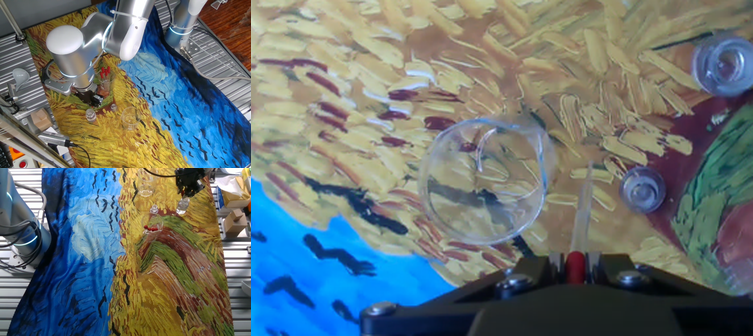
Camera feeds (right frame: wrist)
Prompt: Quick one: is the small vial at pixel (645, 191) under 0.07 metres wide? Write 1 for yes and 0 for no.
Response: 1

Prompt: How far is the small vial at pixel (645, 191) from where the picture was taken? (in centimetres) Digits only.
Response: 48.5

